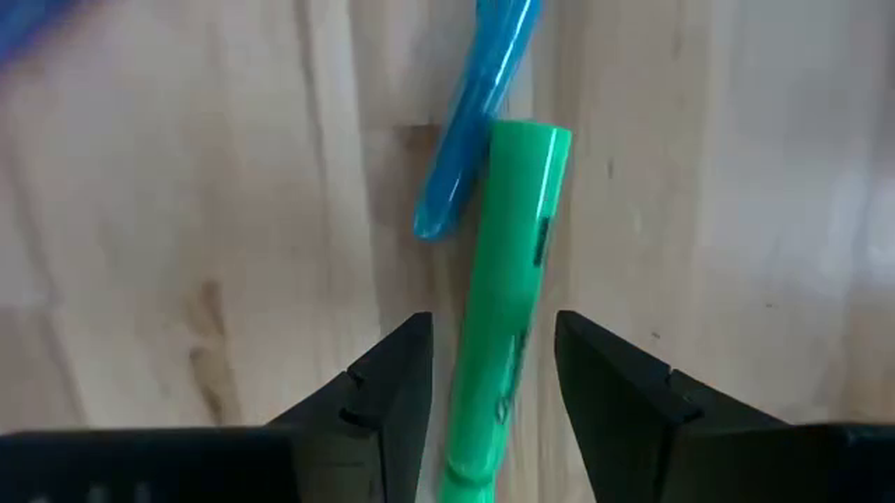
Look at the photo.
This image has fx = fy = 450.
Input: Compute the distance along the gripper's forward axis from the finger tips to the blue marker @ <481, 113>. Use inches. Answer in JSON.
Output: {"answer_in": 0.7}
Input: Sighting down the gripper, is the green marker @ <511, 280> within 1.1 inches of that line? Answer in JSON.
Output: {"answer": true}
